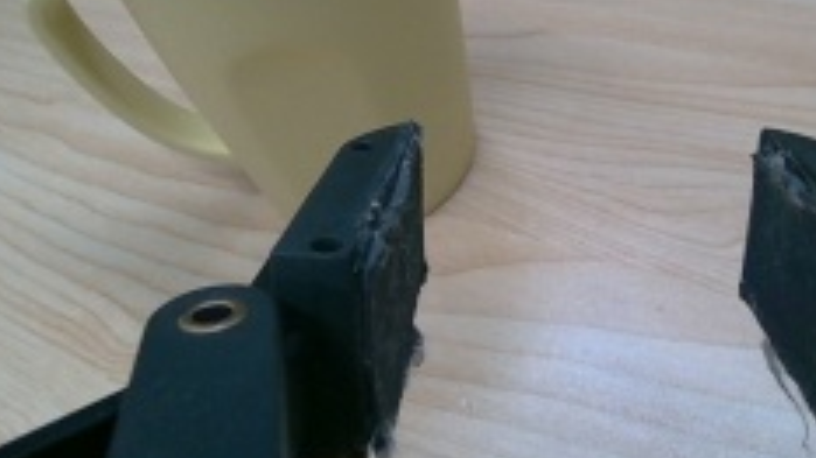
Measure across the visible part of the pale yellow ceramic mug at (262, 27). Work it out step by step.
True span ~ 11.3 cm
Endpoints: (54, 55), (457, 1)
Span in the image = sqrt((457 - 54)**2 + (55 - 1)**2) = 407 px
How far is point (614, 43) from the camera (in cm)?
28.7
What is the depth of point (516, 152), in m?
0.254
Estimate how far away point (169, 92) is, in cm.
31.0
